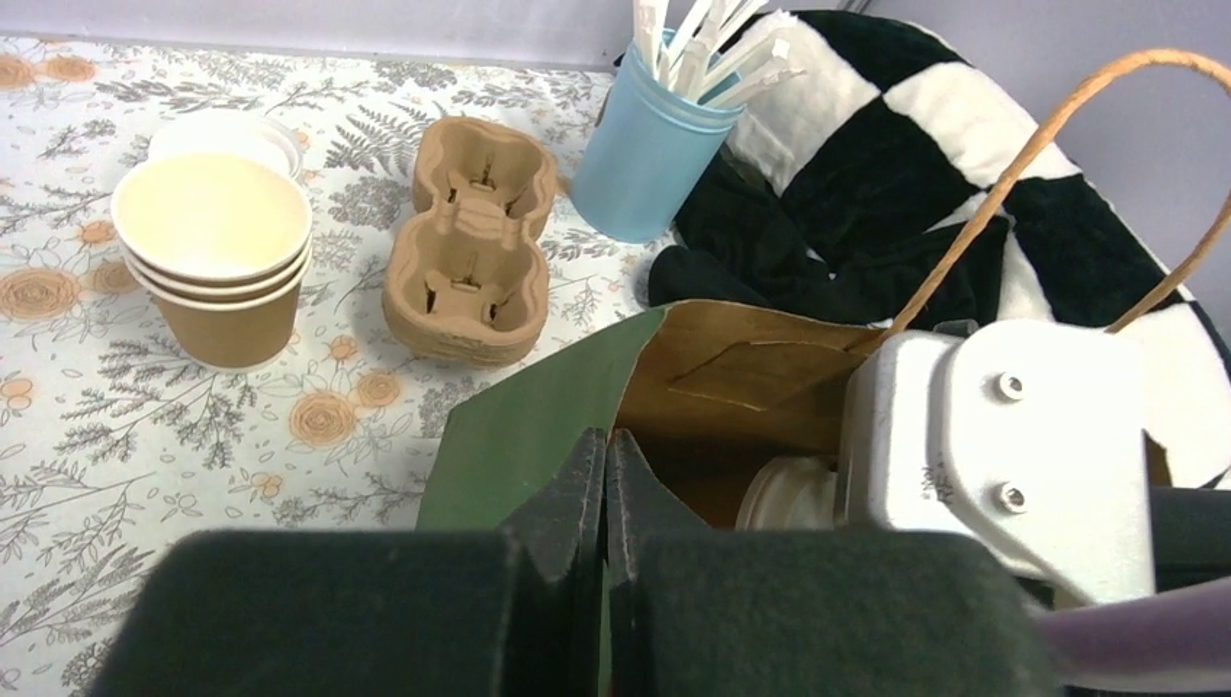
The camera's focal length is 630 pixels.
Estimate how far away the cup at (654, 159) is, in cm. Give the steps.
Physical size ≈ 9.8 cm
Opposite edges: (597, 127), (694, 182)
Size in the image = sqrt((694 - 597)^2 + (182 - 127)^2) = 112 px
Depth = focal length * physical size / size in the image = 630 * 9.8 / 112 = 55.1 cm
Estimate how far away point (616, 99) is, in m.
0.521
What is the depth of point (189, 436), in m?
0.366
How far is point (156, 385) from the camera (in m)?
0.374
